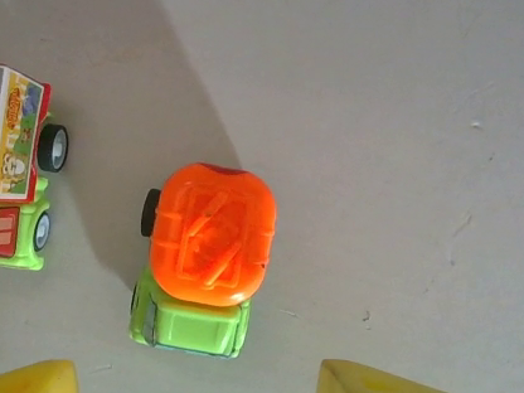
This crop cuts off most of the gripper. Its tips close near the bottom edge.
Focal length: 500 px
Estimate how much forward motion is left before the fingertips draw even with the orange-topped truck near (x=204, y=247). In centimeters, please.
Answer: For the fingertips to be even with the orange-topped truck near (x=204, y=247), the arm must advance 1.7 cm.
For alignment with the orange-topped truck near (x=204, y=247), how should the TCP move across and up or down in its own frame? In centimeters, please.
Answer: The in-plane displacement from the gripper axis to the orange-topped truck near (x=204, y=247) amounts to 0.1 cm to the right and 2.0 cm up.
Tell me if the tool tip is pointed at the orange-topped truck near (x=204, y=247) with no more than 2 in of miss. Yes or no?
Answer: yes
